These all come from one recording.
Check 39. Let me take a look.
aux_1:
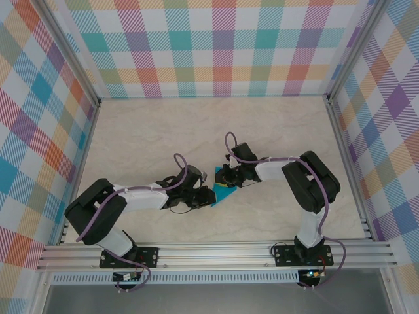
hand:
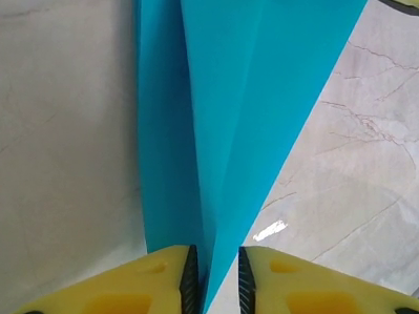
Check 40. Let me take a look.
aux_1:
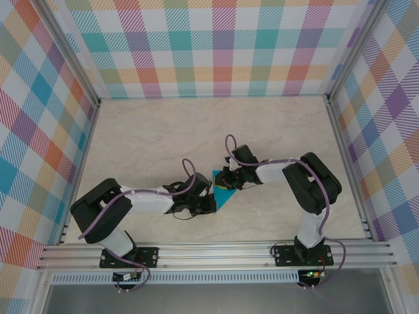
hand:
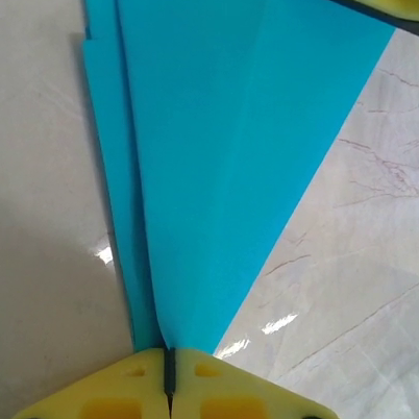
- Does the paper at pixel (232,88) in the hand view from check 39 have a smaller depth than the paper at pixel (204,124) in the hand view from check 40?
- no
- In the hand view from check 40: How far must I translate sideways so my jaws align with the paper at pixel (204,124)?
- 0.7 cm right
